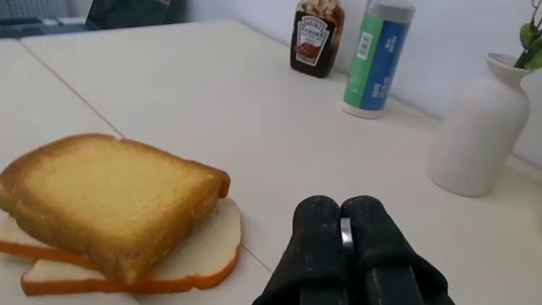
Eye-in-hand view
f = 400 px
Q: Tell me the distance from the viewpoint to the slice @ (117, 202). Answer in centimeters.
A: 26.6 centimetres
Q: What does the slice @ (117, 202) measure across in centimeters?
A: 13.4 centimetres
